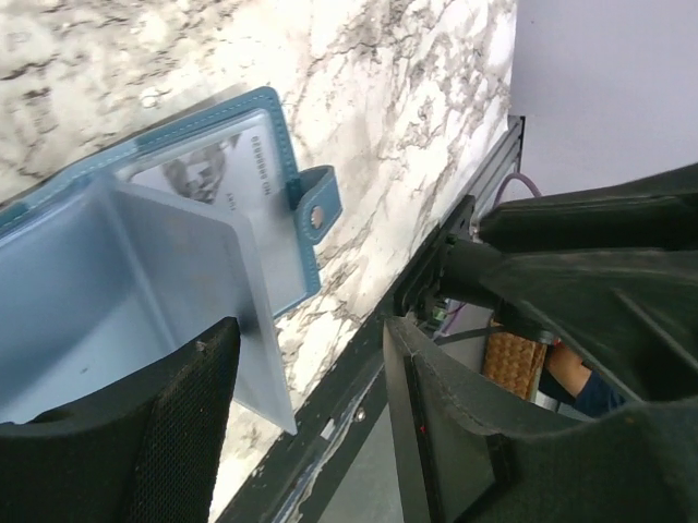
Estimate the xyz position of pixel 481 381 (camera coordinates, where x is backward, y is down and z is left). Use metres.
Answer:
(-0.092, 0.024, -0.026)

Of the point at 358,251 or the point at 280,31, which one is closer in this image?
the point at 280,31

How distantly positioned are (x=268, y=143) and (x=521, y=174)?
0.620m

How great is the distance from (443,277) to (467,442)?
41.9cm

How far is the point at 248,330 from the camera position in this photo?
0.142 meters

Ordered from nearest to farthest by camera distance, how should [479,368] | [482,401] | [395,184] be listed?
[482,401] < [395,184] < [479,368]

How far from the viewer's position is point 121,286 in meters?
0.153

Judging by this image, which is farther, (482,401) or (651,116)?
(651,116)

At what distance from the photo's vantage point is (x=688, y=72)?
549 millimetres

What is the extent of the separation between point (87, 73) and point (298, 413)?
9.26 inches

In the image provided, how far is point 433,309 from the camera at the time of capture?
1.664ft

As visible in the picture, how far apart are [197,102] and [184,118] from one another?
0.068 feet

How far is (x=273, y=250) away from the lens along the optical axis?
0.208 m

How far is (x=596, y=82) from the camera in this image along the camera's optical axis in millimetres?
601

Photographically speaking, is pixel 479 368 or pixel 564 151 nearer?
pixel 564 151

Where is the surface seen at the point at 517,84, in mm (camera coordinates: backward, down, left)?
(-651, -241, -229)

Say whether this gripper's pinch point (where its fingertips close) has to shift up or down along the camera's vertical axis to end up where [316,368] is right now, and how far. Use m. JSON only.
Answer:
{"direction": "down", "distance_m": 0.052}

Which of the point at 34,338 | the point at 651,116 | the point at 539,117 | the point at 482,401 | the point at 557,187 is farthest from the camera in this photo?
the point at 557,187

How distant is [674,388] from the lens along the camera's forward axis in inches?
6.16

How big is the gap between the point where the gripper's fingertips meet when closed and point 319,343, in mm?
170

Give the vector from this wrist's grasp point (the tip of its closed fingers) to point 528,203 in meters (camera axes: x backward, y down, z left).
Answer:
(-0.011, -0.040, -0.072)

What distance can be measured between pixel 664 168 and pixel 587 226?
0.579 m

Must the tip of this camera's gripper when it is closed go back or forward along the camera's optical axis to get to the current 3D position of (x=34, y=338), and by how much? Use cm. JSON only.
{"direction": "back", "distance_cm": 1.8}

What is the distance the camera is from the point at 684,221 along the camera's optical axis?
0.155 meters

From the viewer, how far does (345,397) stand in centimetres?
36.9

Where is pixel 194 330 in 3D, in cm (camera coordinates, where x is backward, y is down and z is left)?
(-16.1, 2.4, 5.3)

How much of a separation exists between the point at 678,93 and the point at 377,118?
17.97 inches
